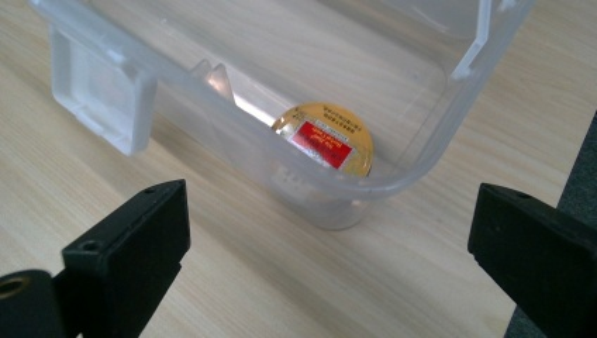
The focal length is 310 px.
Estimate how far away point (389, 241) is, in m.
0.204
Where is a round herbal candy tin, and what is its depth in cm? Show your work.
Location: (317, 126)
Edges: (286, 113), (372, 155)
Size in pixels = sqrt((372 - 286)^2 + (155 - 113)^2) = 96 px
Actual size ≈ 6.5 cm
Distance from the camera = focal length * actual size / size in pixels = 310 * 6.5 / 96 = 21.0 cm
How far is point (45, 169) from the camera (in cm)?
21.6
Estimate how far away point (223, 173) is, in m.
0.219
